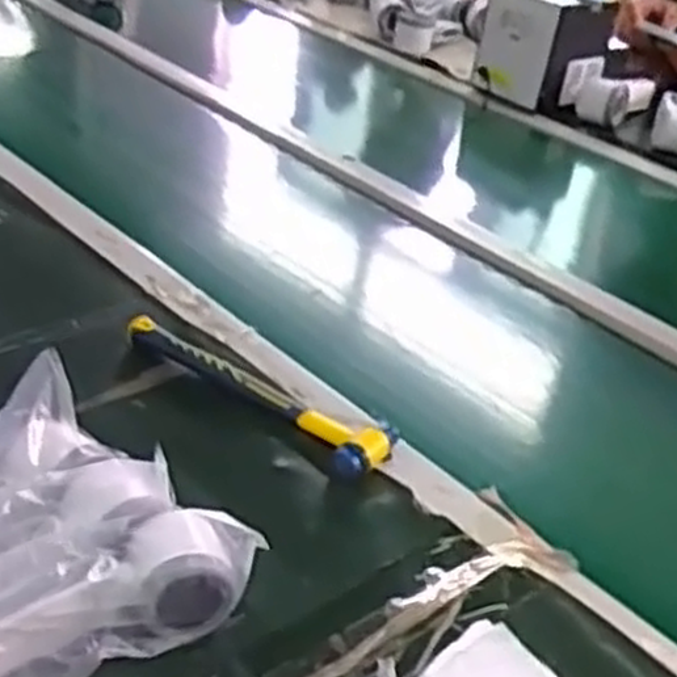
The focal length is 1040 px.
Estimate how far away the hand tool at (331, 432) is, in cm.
80.3
